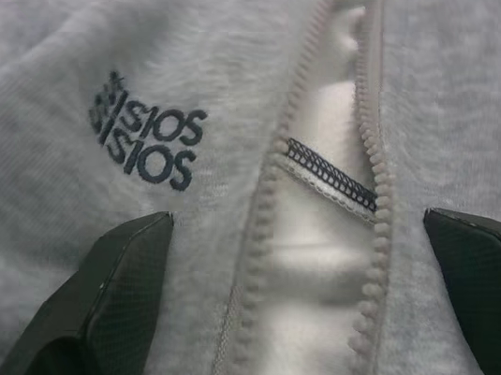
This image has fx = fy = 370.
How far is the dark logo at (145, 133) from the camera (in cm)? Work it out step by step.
Real size ~ 3.2 cm
Opposite edges: (90, 109), (195, 156)
Size in pixels = sqrt((195 - 90)**2 + (156 - 109)**2) = 115 px
Depth = focal length * real size / size in pixels = 370 * 3.2 / 115 = 10.3 cm
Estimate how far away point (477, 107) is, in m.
0.119
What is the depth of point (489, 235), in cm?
7.5
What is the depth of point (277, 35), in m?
0.129
